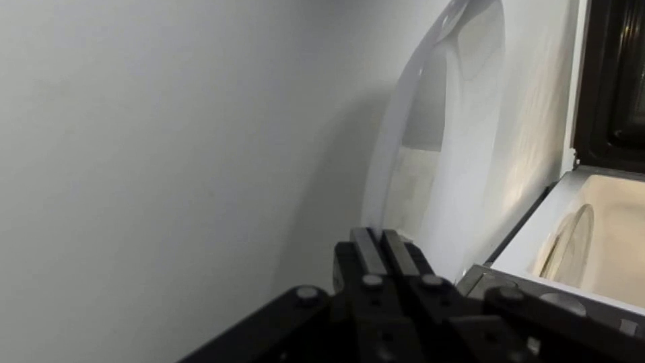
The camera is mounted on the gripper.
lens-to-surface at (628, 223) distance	646 mm.
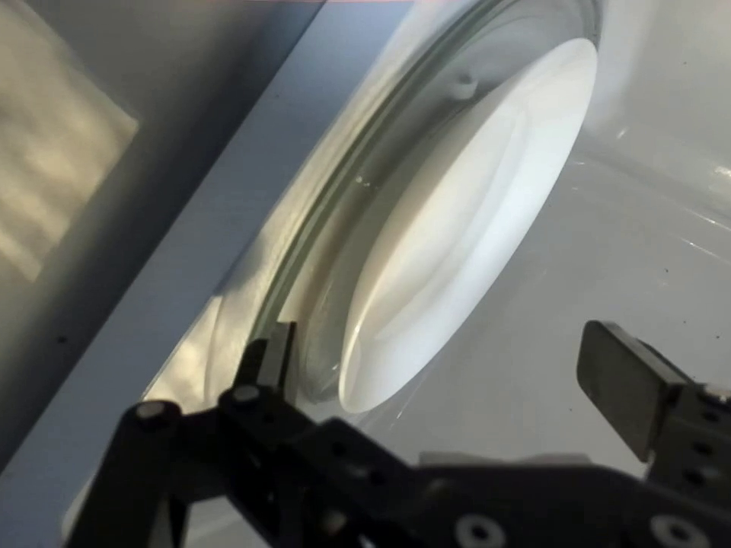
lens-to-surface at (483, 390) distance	393 mm.
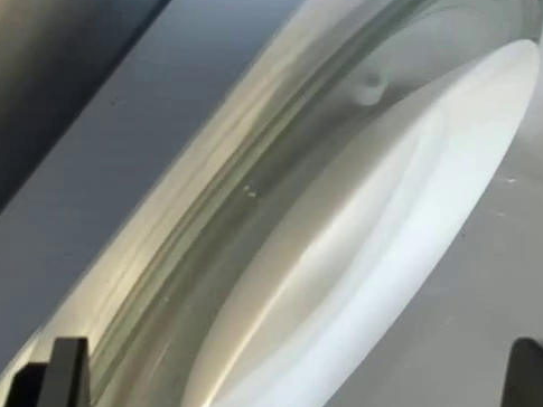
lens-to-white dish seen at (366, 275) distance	321 mm.
